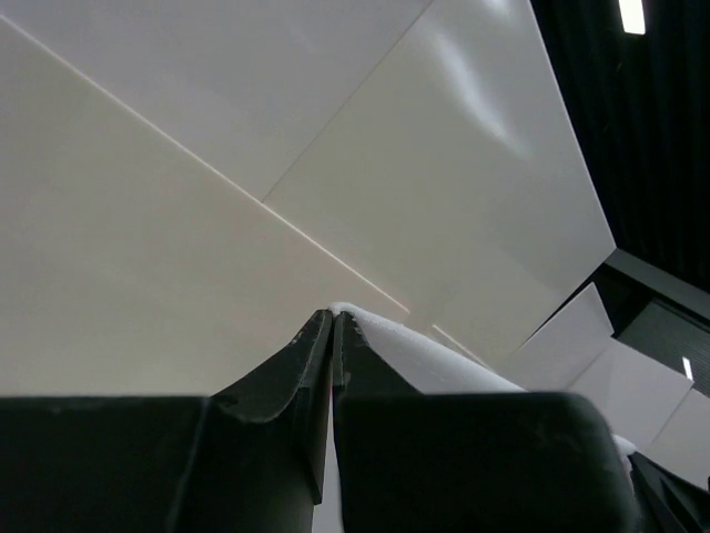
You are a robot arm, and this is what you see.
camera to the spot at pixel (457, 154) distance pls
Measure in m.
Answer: ~0.99 m
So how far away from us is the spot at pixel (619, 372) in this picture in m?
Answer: ~1.91 m
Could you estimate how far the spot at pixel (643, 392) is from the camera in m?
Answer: ~1.85 m
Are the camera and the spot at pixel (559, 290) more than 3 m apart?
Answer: no
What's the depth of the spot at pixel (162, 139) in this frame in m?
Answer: ~0.63 m
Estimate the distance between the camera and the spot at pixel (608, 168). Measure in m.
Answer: ~3.66 m
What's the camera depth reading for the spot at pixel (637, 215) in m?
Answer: ~3.78 m
